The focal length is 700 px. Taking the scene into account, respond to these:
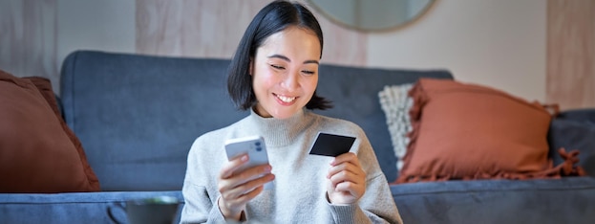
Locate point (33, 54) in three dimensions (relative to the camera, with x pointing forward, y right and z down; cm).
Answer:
(222, -84, -18)

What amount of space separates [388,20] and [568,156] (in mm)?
917

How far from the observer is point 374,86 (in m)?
2.42

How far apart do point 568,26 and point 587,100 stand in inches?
15.1

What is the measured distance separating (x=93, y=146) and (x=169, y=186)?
250mm

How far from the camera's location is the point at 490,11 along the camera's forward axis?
9.72 feet

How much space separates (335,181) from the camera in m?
1.25

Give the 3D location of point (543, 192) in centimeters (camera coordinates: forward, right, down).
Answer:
(186, 66, 21)

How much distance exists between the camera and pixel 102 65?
7.03 feet

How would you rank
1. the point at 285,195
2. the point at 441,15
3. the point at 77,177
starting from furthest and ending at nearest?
the point at 441,15, the point at 77,177, the point at 285,195

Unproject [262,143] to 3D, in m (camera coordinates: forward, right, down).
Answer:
(1.07, -0.05, 0.05)

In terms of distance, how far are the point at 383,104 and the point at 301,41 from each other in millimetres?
1066

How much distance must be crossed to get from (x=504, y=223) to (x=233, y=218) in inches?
33.7

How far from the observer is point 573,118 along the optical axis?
244 cm

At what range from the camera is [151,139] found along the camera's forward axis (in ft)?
6.90

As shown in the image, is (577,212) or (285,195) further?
(577,212)

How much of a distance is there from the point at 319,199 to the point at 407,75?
1.23m

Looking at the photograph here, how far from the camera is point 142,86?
2.15 metres

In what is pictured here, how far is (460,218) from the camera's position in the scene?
5.74ft

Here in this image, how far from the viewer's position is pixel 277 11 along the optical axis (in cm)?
137

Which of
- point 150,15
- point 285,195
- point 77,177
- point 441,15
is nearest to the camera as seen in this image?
point 285,195

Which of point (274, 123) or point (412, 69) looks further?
point (412, 69)

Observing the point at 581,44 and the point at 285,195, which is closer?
the point at 285,195
